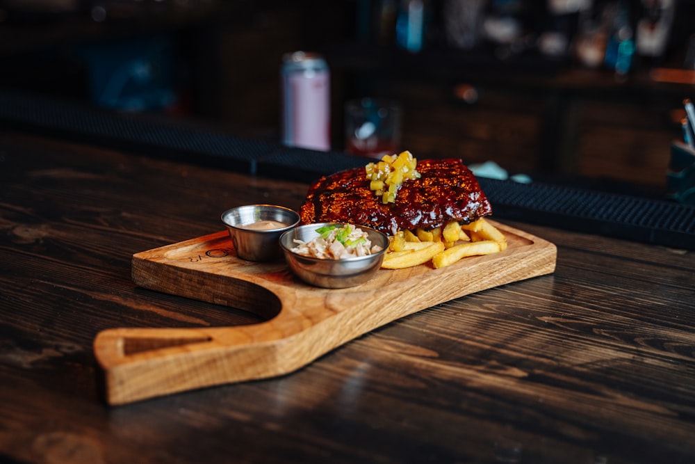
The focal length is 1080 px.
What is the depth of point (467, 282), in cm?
96.0
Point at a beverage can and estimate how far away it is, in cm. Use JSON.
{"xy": [306, 101], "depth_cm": 144.6}
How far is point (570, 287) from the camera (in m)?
0.992
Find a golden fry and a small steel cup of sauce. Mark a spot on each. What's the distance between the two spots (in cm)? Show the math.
Golden fry: at (465, 252), depth ≈ 96.4 cm
Small steel cup of sauce: at (258, 229), depth ≈ 92.9 cm
Offset across the image ≈ 18.2 cm
Depth offset = 96.4 − 92.9 = 3.5 cm
Distance = √(offset across the image² + depth offset²) = √(18.2² + 3.5²) = 18.5 cm
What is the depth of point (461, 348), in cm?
87.7
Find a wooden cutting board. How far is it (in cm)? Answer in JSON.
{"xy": [281, 307], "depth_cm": 87.3}
